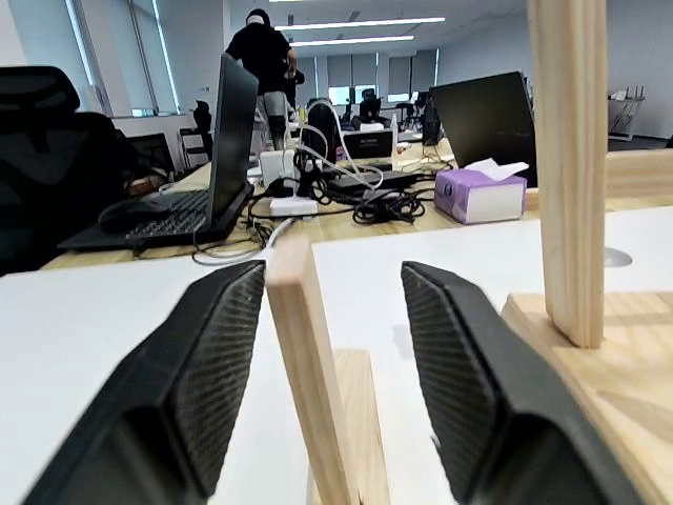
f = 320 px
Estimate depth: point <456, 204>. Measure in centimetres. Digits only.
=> 53.1
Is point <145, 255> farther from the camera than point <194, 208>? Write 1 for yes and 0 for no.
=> 0
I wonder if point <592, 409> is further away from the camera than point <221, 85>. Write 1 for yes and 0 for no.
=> 0
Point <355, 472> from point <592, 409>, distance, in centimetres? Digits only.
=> 12.8
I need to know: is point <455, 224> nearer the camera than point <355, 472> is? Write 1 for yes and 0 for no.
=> 0
